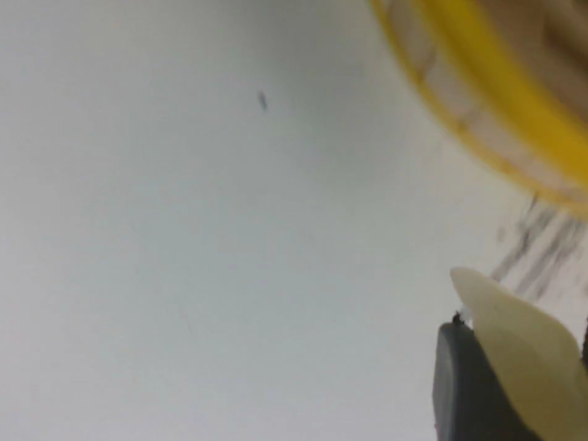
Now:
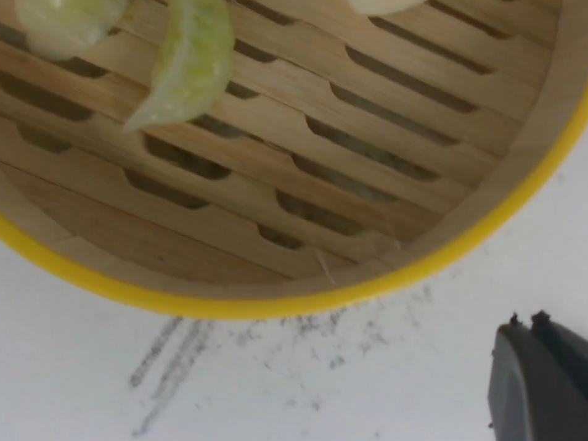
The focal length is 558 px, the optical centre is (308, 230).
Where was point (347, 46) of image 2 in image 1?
out of view
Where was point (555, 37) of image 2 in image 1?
out of view
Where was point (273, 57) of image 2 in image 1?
out of view
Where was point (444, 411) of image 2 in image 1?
out of view
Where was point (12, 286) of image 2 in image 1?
[354, 186]
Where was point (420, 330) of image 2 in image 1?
out of view
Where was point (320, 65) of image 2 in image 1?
out of view
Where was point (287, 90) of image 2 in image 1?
out of view
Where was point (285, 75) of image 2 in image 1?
out of view
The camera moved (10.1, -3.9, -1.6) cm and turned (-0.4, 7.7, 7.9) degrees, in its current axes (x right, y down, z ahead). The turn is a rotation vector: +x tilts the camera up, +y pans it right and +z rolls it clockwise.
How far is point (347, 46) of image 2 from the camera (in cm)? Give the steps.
In image 1: out of view, so can't triangulate
Depth by eye ≈ 19.2 cm
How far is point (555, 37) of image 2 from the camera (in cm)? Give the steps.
In image 1: out of view, so can't triangulate
Depth by eye ≈ 18.4 cm
